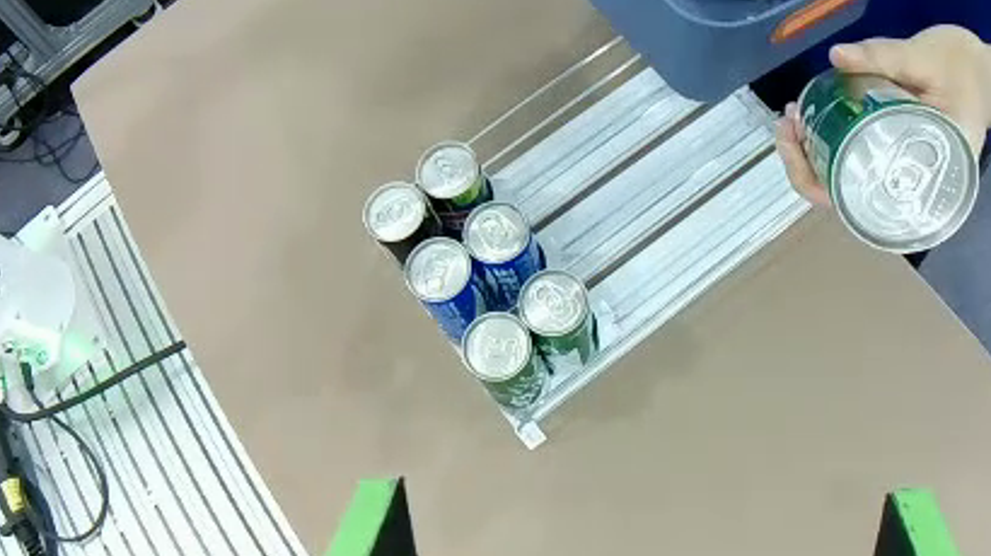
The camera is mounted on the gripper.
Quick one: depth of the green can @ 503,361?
62.4 cm.
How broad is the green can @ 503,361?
4.8 cm.
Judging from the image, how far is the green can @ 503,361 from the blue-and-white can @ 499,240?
9.4 cm.
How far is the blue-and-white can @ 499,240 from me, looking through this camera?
65.4 cm.
